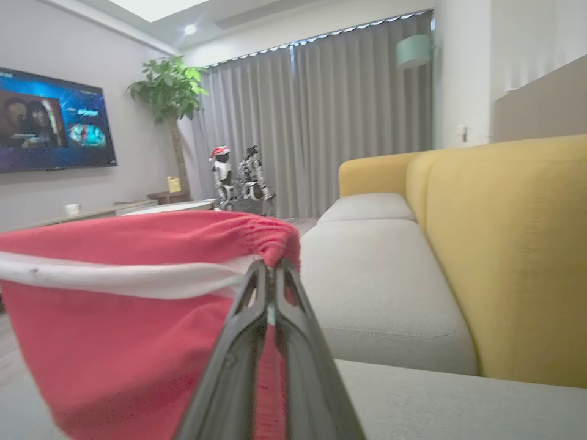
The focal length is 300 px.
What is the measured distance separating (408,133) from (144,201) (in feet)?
9.68

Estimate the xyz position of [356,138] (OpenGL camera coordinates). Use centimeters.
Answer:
(73.7, 95.6, -370.6)

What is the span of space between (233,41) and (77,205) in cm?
281.2

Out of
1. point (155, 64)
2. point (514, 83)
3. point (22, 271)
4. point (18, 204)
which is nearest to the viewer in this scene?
point (22, 271)

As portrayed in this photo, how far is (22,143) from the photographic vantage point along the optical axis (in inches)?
80.27

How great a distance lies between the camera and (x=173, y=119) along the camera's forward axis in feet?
11.66

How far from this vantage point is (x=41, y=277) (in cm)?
15.5

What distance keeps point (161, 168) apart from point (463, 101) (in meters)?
2.97

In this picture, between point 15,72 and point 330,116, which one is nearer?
point 15,72

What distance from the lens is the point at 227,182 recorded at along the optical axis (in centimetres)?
387.3

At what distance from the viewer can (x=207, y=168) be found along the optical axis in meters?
4.23

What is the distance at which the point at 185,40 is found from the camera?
3.81 m

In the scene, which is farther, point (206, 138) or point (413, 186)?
point (206, 138)

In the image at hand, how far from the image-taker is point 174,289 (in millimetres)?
141

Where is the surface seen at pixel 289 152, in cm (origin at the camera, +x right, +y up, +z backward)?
(-5.8, 85.8, -393.5)

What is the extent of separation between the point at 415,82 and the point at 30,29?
3.57 meters

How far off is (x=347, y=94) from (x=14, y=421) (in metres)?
3.87

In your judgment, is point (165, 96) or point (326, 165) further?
point (326, 165)

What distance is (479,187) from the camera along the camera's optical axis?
0.68 m

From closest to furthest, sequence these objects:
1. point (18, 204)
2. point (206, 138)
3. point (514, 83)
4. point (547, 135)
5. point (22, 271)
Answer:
1. point (22, 271)
2. point (547, 135)
3. point (514, 83)
4. point (18, 204)
5. point (206, 138)

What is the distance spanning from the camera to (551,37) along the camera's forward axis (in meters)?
1.47

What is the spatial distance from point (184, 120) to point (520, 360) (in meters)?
4.17

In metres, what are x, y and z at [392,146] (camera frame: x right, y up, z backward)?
(1.129, 0.830, -3.622)
